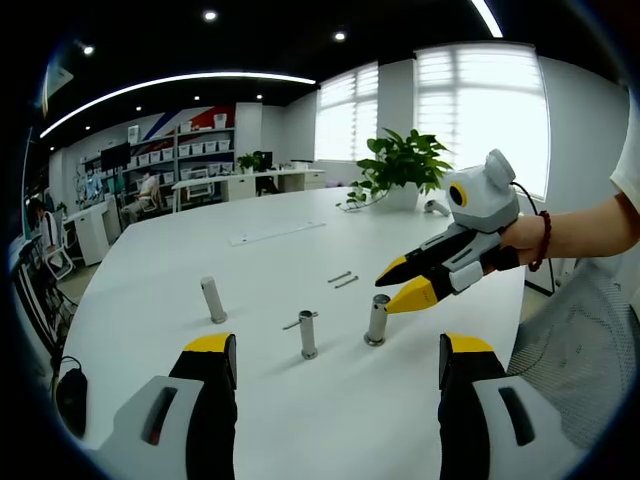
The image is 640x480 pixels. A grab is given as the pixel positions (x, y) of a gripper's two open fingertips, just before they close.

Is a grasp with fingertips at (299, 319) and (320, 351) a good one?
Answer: Yes

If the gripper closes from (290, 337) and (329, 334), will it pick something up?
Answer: Yes

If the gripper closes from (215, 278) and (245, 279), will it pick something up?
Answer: No

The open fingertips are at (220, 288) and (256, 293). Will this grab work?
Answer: No

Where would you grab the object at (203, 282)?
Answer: [[199, 303], [226, 294]]

